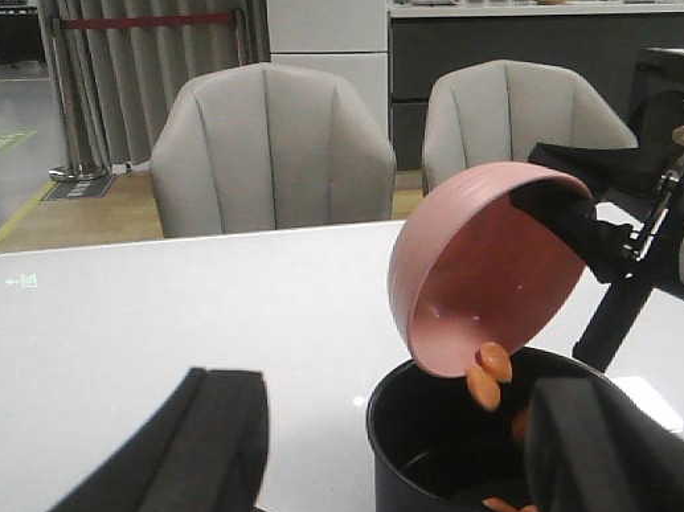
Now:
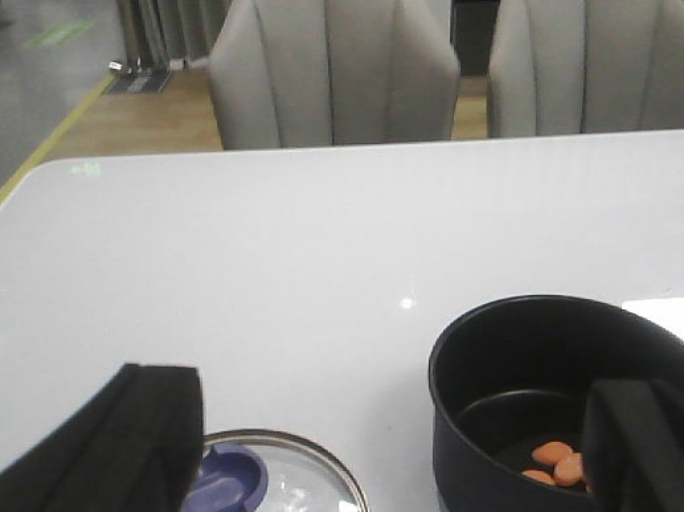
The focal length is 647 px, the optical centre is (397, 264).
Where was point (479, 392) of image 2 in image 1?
[423, 447]
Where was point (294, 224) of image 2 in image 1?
[236, 302]
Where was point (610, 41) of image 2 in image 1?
[533, 129]
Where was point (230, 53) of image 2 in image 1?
[173, 149]
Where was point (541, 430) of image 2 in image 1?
[485, 481]
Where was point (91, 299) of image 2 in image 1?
[25, 385]
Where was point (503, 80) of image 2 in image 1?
[436, 164]
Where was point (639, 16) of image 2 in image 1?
[557, 106]
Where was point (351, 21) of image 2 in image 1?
[290, 117]
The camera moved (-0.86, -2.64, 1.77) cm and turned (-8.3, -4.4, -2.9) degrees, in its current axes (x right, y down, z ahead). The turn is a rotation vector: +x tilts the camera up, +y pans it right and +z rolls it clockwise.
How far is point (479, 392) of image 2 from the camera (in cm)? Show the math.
Match in image 1: (423, 447)
Lens distortion: small
With the camera's turn undone = (423, 447) rotated by (8.3, 4.4, 2.9) degrees = (465, 352)
Parallax in y = 352 - 392 = -40 px
Pixels from centre = 352 - 264 = 88 px
Depth = (focal length * move down - pixels from centre * move ahead) / parallax = (647 * (-2.64) - 88 * 1.77) / (-40) = (-1708.08 - 155.76) / (-40) = -1863.84 / (-40) = 46.6 cm
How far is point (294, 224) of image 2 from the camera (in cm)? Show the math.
Match in image 1: (236, 302)
Lens distortion: small
With the camera's turn undone = (236, 302) rotated by (8.3, 4.4, 2.9) degrees = (288, 201)
Parallax in y = 201 - 224 = -23 px
Pixels from centre = 201 - 264 = -63 px
Depth = (focal length * move down - pixels from centre * move ahead) / parallax = (647 * (-2.64) - (-63) * 1.77) / (-23) = (-1708.08 - (-111.51)) / (-23) = -1596.57 / (-23) = 69.4 cm
